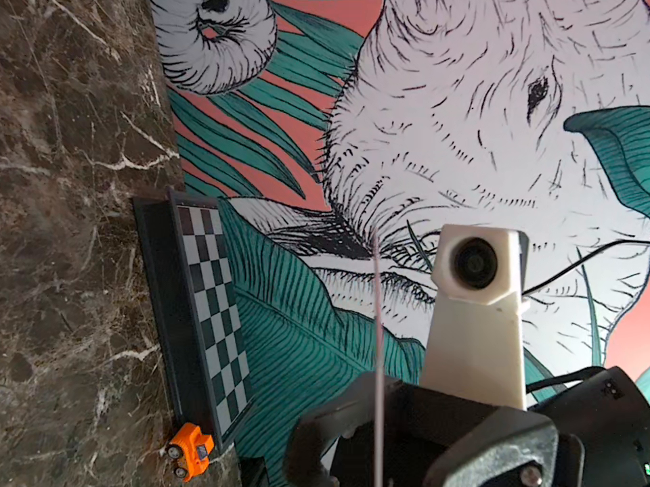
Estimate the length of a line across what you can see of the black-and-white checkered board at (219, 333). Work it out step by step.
Physical size ≈ 22.3 cm
Opposite edges: (196, 206), (235, 419)
Apparent size = √((235 − 196)² + (419 − 206)²) = 217 px
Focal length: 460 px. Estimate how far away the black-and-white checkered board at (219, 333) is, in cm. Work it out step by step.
Depth = focal length × physical size ÷ apparent size = 460 × 22.3 ÷ 217 = 47.3 cm
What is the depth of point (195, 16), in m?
0.634
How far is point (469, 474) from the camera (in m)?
0.129
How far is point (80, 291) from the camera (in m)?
0.346
